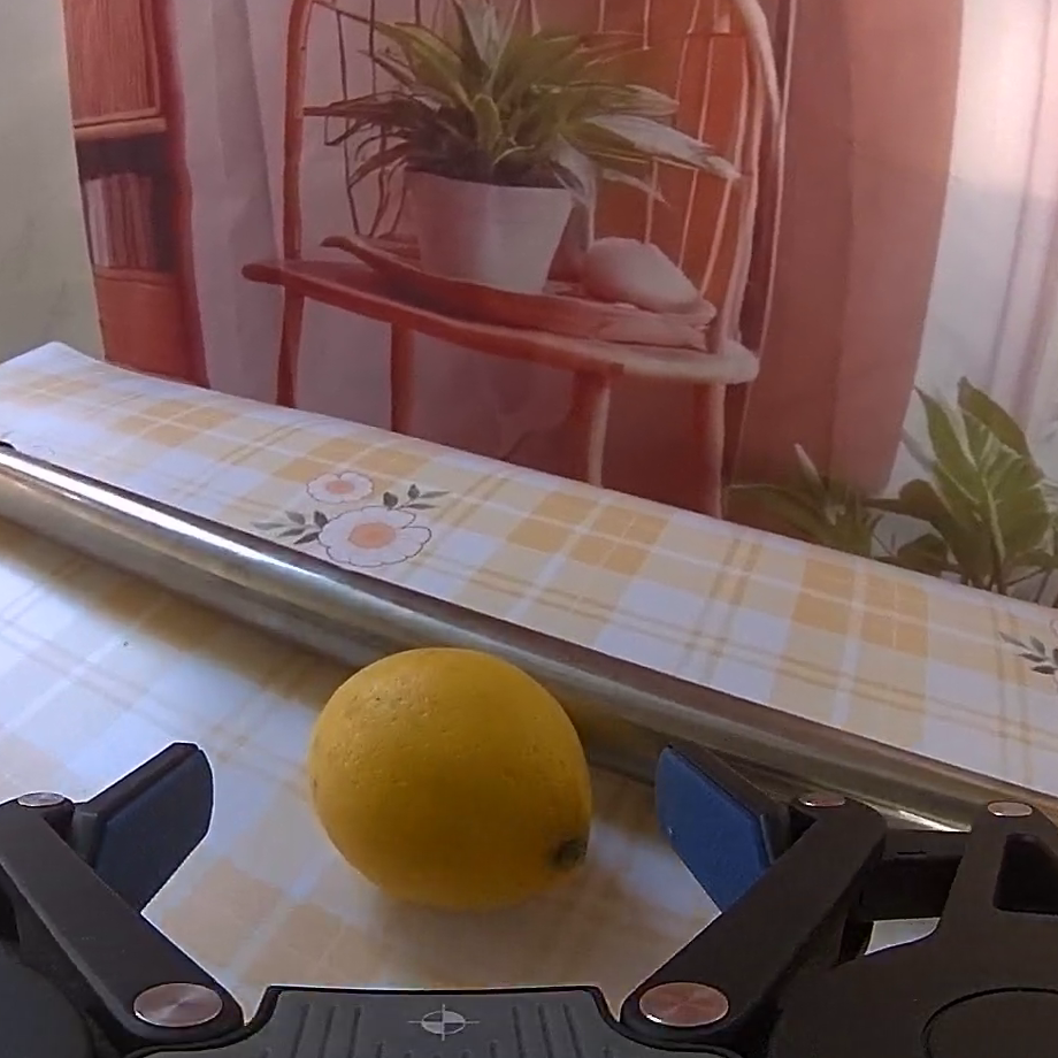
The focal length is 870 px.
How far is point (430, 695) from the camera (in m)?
0.167
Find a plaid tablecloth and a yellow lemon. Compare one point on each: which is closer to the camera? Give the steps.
Plaid tablecloth: pixel (13, 657), depth ≈ 25.1 cm
Yellow lemon: pixel (451, 774), depth ≈ 15.9 cm
Depths: 15.9 < 25.1
Closer to the camera: yellow lemon
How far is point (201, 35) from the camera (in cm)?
65.9
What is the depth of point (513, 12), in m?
0.516
